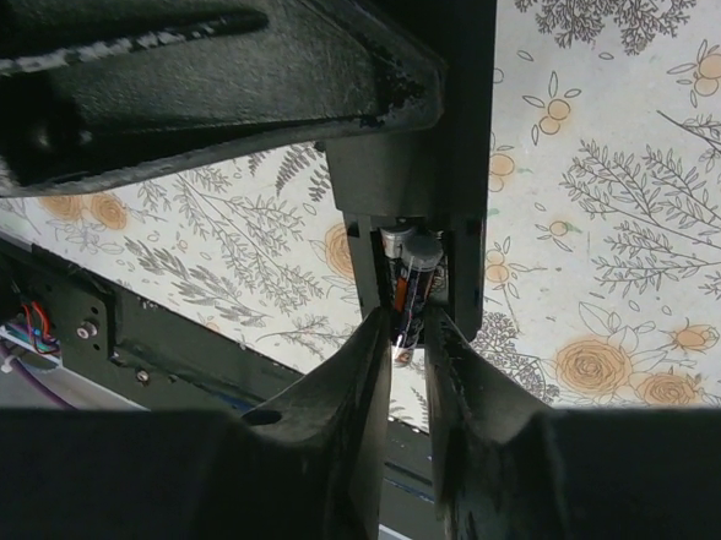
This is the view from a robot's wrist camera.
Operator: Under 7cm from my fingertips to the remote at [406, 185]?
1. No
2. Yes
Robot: 2
